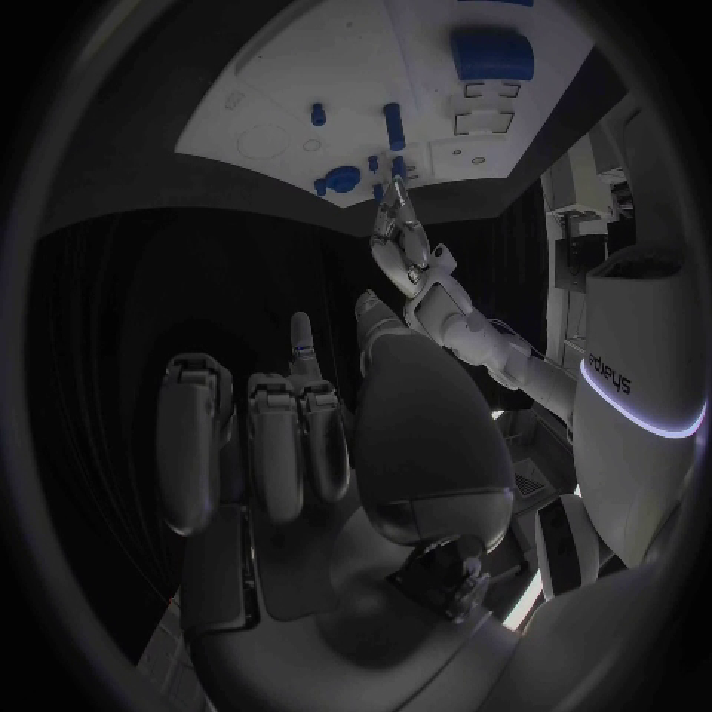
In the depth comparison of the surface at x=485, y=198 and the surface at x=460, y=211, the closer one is the surface at x=485, y=198.
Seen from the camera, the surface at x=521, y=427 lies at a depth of eighty-six inches.
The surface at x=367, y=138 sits eight inches from the camera.
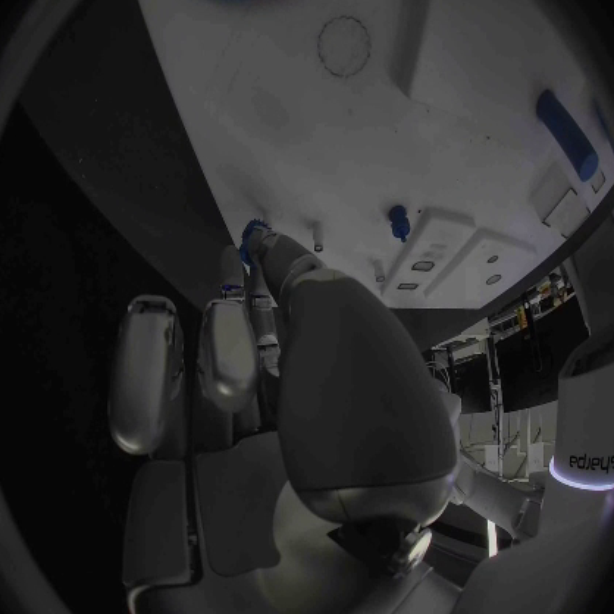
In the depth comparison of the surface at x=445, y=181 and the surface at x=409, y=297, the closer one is the surface at x=445, y=181.
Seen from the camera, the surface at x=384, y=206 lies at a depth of five inches.
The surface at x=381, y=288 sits nine inches from the camera.
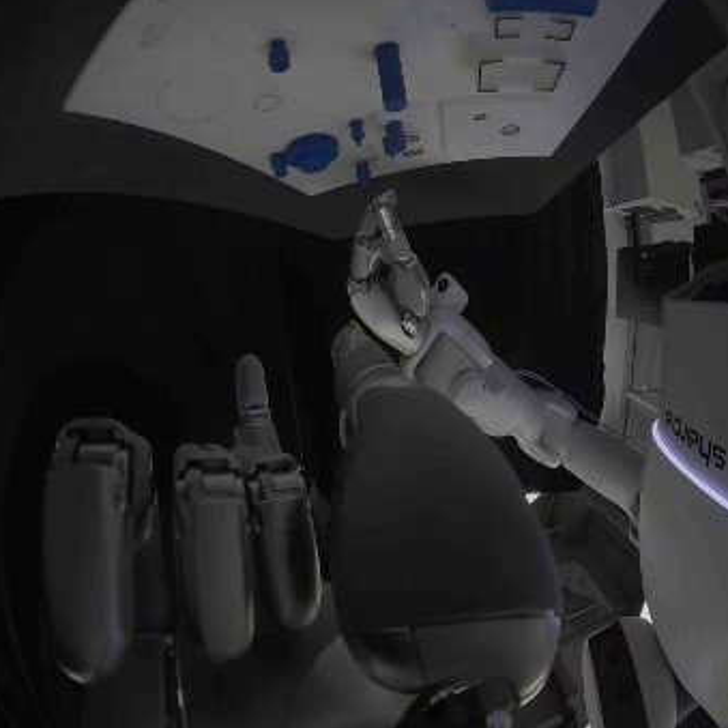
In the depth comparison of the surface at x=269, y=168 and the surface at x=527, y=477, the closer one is the surface at x=269, y=168.
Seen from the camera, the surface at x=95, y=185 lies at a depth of eight inches.
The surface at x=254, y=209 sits eighteen inches from the camera.
